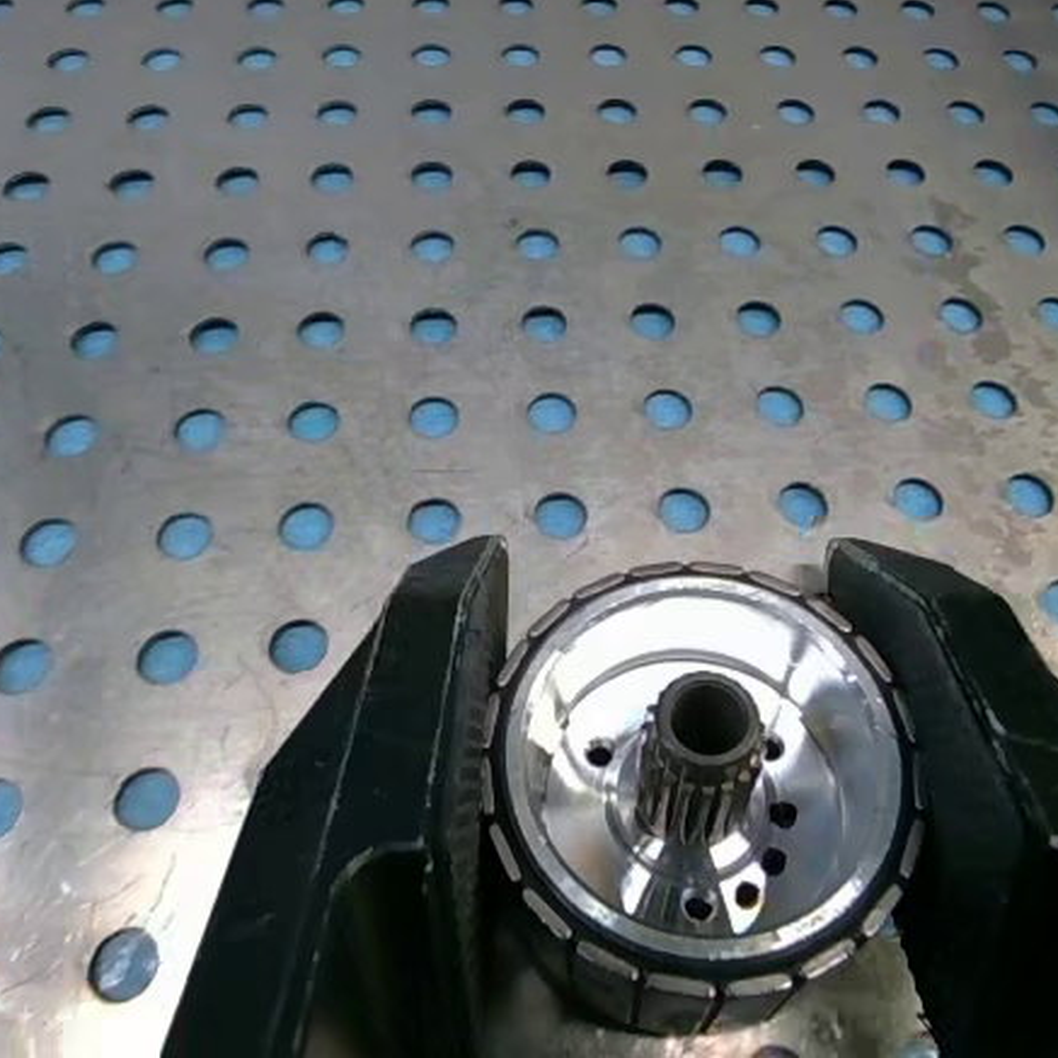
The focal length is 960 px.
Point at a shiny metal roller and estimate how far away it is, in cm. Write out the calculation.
Location: (698, 800)
Opposite edges: (493, 809), (911, 783)
Span in pixels = √((911 − 493)² + (809 − 783)²) = 419 px
Physical span ≈ 3.4 cm
Distance from the camera = focal length × physical span ÷ span in pixels = 960 × 3.4 ÷ 419 = 7.8 cm
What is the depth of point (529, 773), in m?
0.083
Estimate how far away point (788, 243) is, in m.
0.154
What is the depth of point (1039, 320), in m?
0.149
